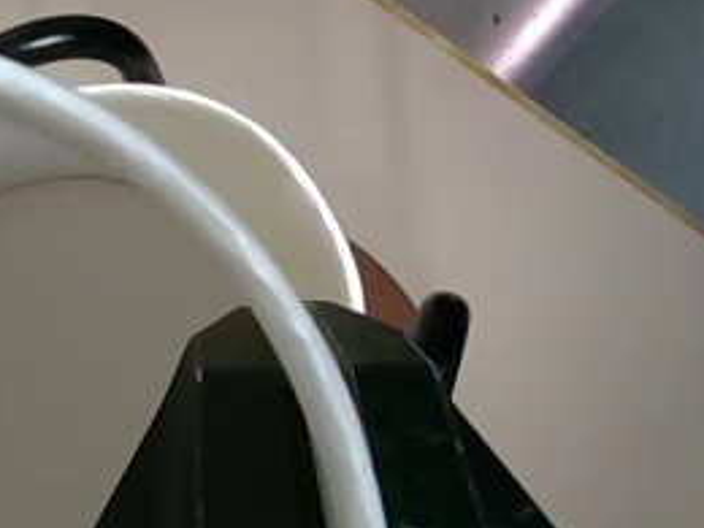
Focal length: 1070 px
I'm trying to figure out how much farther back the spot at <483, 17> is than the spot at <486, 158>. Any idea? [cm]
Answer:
About 17.1 centimeters
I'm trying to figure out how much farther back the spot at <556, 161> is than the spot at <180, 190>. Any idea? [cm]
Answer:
About 21.1 centimeters
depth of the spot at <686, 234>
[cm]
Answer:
About 27.4 centimeters
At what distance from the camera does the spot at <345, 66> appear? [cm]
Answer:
About 28.0 centimeters
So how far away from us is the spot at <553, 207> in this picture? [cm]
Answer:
About 27.4 centimeters
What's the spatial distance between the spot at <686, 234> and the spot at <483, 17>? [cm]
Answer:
About 19.8 centimeters
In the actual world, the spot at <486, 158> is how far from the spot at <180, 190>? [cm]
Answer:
About 21.6 centimeters
